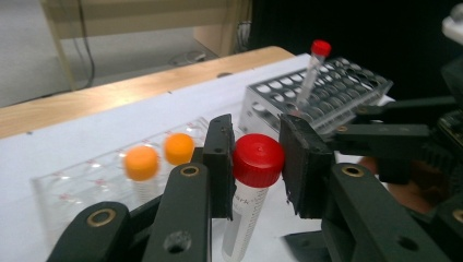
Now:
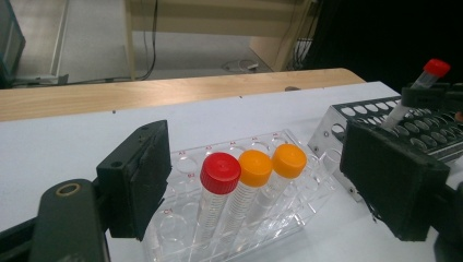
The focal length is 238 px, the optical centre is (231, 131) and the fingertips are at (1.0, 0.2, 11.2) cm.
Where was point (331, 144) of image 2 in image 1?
[256, 123]
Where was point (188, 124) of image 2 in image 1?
[115, 130]
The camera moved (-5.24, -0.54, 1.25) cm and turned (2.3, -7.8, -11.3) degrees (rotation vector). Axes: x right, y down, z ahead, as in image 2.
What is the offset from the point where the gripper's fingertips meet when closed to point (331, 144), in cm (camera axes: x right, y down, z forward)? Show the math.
In image 1: (256, 123)
Lens distortion: small
With the camera's turn undone = (256, 123) rotated by (-2.3, 7.8, 11.3) degrees = (289, 141)
Shift in x = 289 - 331 = -42 px
Pixels from centre = 289 - 231 = 58 px
Depth = (focal length * move right - pixels from centre * move ahead) / shift = (238 * (-5.24) - 58 * 1.25) / (-42) = (-1247.12 - 72.5) / (-42) = -1319.62 / (-42) = 31.4 cm
Right of the camera = (x - centre x) * depth / focal length = (331 - 231) * 31.4 / 238 = 13.2 cm
Down from the camera = (y - centre y) * depth / focal length = (144 - 131) * 31.4 / 238 = 1.7 cm
Offset = (right, down, depth) - fingertips = (13.2, 1.7, 31.4) - (1.0, 0.2, 11.2) = (12.2, 1.5, 20.2) cm
Between the fingers? no
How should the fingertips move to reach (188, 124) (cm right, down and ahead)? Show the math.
In image 1: (115, 130)
Lens distortion: small
With the camera's turn undone = (115, 130) rotated by (-2.3, 7.8, 11.3) degrees = (154, 121)
Shift in x = 154 - 188 = -34 px
Pixels from centre = 154 - 231 = -77 px
Depth = (focal length * move right - pixels from centre * move ahead) / shift = (238 * (-5.24) - (-77) * 1.25) / (-34) = (-1247.12 - (-96.25)) / (-34) = -1150.87 / (-34) = 33.8 cm
Right of the camera = (x - centre x) * depth / focal length = (188 - 231) * 33.8 / 238 = -6.1 cm
Down from the camera = (y - centre y) * depth / focal length = (124 - 131) * 33.8 / 238 = -1.0 cm
Offset = (right, down, depth) - fingertips = (-6.1, -1.0, 33.8) - (1.0, 0.2, 11.2) = (-7.1, -1.2, 22.6) cm
Between the fingers? no
